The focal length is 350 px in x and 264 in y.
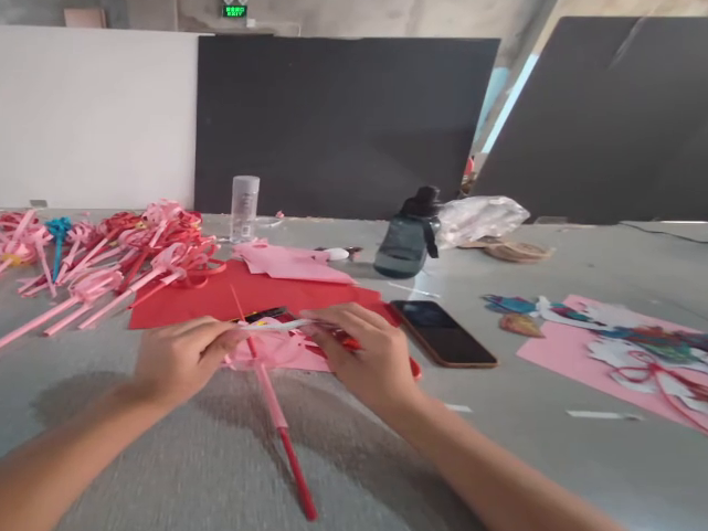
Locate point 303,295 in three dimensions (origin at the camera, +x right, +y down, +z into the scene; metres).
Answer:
(-0.085, 0.070, 0.613)

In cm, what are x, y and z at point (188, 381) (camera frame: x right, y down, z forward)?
(-14.8, 14.5, 29.7)

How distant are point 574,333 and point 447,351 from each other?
0.24 meters

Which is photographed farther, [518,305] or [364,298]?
[518,305]

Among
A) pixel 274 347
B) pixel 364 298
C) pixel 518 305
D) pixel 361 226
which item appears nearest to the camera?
pixel 274 347

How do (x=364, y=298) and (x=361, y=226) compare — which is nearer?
(x=364, y=298)

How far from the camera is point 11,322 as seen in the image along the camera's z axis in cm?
37.4

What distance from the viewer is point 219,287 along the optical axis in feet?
1.89

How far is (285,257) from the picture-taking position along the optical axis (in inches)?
28.68

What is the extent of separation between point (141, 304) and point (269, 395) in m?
0.28

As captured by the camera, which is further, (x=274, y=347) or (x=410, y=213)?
(x=410, y=213)

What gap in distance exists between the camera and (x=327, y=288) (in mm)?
656

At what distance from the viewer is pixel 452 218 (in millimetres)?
949

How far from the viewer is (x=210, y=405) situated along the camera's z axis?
1.173 feet

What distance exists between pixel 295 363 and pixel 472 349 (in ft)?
0.85

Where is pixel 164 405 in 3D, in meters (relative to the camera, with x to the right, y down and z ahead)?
(-0.163, 0.170, 0.281)

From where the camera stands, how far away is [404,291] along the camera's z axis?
0.72 m

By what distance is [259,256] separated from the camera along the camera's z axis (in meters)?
0.72

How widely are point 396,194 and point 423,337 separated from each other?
65.7 cm

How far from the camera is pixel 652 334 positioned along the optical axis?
74.8 cm

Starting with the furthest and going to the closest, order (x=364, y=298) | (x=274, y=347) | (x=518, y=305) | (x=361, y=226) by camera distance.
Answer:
1. (x=361, y=226)
2. (x=518, y=305)
3. (x=364, y=298)
4. (x=274, y=347)

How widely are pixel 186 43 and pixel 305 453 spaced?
45.23 inches

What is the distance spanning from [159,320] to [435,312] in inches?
17.41
